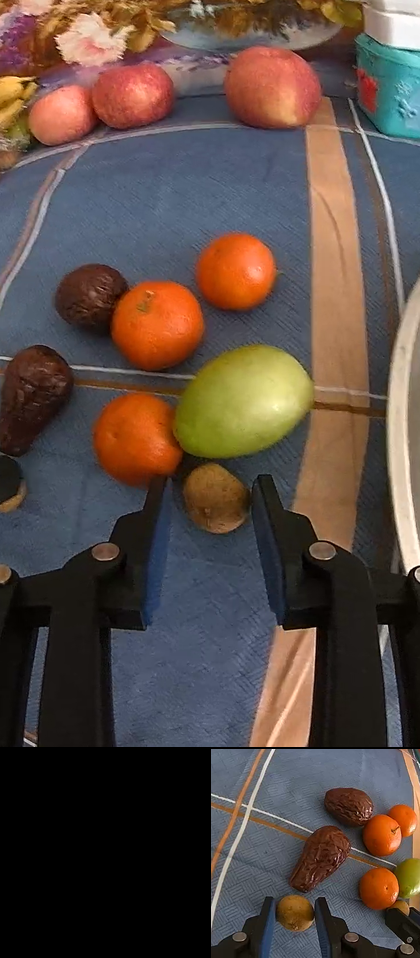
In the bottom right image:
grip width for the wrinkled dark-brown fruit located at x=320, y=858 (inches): 1.1
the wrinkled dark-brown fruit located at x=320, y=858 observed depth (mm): 124
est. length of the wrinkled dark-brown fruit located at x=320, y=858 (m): 0.053
